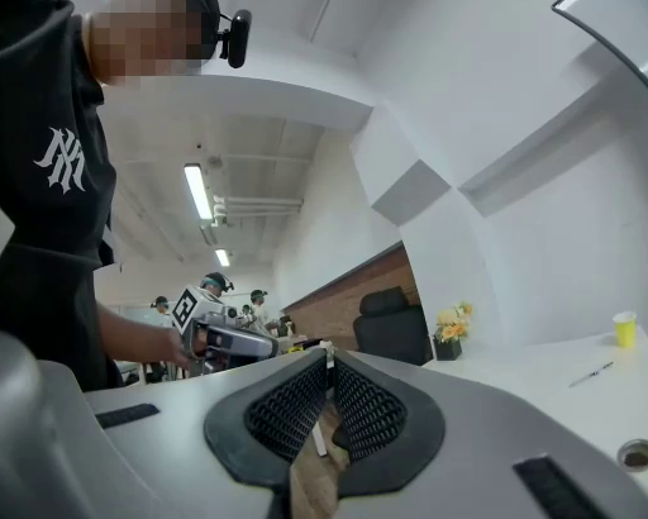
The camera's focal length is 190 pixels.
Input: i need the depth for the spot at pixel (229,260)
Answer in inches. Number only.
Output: 188.4
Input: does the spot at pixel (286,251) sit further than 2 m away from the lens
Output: yes
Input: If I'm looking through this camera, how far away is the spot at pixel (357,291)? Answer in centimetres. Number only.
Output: 192.9
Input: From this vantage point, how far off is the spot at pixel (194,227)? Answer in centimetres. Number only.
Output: 366.2
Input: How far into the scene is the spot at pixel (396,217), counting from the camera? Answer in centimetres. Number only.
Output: 103.6
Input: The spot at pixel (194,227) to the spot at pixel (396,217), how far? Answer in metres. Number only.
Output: 4.173
